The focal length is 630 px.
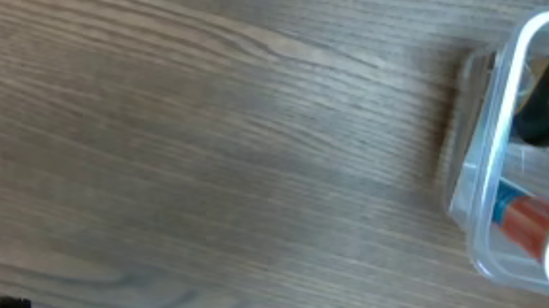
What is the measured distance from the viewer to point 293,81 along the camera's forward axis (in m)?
0.370

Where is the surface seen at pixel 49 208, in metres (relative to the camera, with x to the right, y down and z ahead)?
(-0.129, 0.031, 0.376)

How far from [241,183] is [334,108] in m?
0.070

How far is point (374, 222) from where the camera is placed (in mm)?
379

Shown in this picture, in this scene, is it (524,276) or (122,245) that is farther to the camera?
(122,245)

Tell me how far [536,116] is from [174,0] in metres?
0.211

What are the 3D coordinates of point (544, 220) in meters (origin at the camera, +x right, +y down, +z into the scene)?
(0.115, 0.028, 0.259)

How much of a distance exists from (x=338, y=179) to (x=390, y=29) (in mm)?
95

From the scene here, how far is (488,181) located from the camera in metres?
0.282

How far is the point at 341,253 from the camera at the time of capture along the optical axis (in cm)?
38.0

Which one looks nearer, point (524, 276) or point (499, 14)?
point (524, 276)

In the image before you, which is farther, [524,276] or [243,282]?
[243,282]

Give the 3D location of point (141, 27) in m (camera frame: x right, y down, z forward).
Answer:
(-0.076, -0.073, 0.366)

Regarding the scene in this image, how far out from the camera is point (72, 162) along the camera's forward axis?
0.374m

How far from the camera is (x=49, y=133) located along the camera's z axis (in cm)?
37.2

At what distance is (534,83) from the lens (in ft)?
1.017

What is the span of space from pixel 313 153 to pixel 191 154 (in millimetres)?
71

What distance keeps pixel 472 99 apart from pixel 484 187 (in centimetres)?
10.4

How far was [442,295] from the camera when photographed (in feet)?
1.259

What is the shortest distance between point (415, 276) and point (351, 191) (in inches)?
2.60

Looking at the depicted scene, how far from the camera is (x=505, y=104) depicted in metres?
0.278
